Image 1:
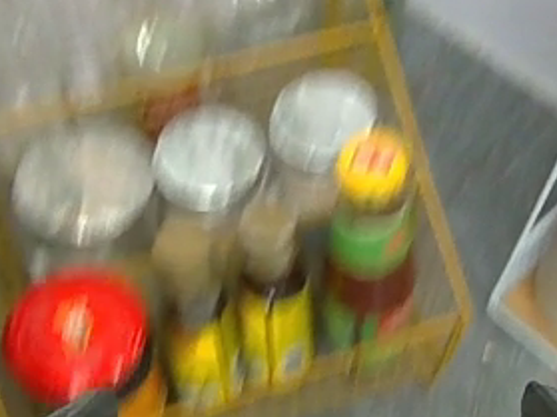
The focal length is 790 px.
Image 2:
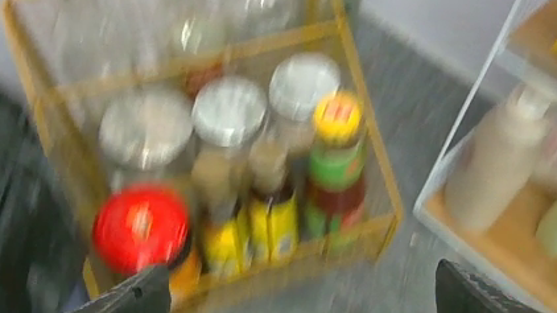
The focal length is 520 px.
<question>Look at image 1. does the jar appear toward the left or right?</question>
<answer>left</answer>
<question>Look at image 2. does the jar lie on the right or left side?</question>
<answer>left</answer>
